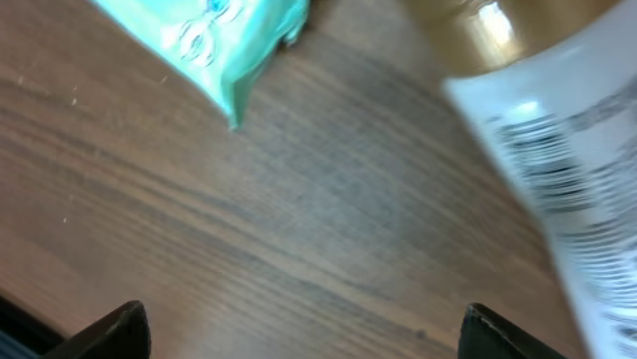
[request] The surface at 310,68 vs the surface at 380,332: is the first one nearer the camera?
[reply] yes
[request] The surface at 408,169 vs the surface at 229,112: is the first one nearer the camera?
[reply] no
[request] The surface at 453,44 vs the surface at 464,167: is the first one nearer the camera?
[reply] yes
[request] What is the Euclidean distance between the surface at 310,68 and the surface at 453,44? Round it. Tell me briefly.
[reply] About 7 cm apart.
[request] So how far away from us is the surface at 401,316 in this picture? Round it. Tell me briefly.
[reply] Roughly 20 cm.
